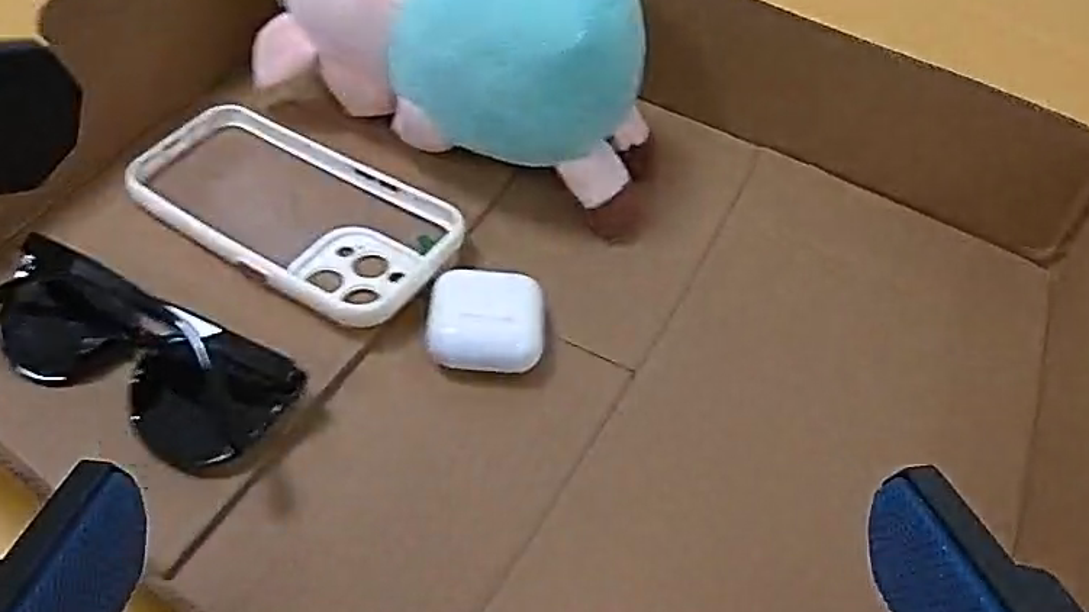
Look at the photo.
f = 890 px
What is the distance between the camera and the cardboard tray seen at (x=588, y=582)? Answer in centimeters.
27.2 cm.

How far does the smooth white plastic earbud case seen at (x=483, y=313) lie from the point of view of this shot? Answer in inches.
12.9 in.

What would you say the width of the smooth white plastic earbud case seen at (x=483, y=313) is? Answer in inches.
1.7 in.

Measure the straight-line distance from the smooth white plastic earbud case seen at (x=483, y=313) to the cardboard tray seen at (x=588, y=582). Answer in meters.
0.106 m.

